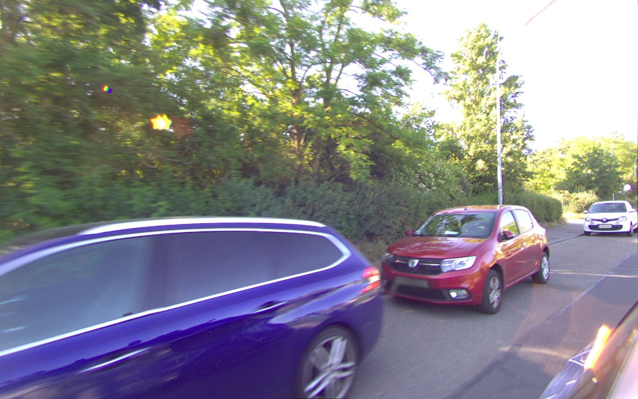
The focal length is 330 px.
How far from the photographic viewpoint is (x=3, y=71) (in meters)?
3.45

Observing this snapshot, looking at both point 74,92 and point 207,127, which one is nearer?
point 74,92

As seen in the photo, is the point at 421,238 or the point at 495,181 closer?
the point at 421,238

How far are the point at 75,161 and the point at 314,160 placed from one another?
224 inches

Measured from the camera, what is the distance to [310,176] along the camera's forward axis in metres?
8.75

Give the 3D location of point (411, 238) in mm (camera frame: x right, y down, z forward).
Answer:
(1590, 685, 5431)

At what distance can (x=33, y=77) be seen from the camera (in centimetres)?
363

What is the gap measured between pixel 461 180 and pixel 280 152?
10.5 meters

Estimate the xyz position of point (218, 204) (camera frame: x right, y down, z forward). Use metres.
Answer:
(-1.74, 0.15, 6.00)

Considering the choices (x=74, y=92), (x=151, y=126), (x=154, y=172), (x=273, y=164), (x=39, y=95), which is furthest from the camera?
(x=273, y=164)

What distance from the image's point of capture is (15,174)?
4823 mm

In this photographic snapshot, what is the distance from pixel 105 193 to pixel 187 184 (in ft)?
6.10

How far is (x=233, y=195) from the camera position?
628 cm

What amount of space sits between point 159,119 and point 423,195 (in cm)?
752

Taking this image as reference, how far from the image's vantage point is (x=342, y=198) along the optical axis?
27.5ft

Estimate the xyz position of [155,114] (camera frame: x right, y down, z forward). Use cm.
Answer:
(-240, -118, 498)

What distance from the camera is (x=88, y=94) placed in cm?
478

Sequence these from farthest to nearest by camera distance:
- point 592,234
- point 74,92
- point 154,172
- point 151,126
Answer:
1. point 592,234
2. point 154,172
3. point 151,126
4. point 74,92

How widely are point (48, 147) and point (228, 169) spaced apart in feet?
10.8

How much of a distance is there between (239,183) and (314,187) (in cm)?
172

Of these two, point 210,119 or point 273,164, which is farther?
point 273,164

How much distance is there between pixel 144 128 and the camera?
604cm

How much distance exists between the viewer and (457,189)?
12.9 meters
